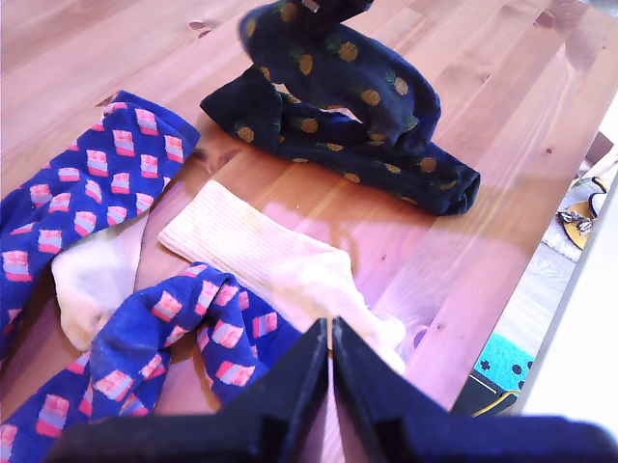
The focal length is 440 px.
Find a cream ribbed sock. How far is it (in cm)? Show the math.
Location: (299, 274)
Edges: (186, 206), (401, 340)
Size in the image = sqrt((401 - 186)^2 + (340 - 206)^2) = 253 px
True size ≈ 20.4 cm
Distance = focal length * true size / size in the image = 440 * 20.4 / 253 = 35.5 cm
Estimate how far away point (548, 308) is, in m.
1.19
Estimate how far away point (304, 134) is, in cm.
41.4
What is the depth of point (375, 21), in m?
0.54
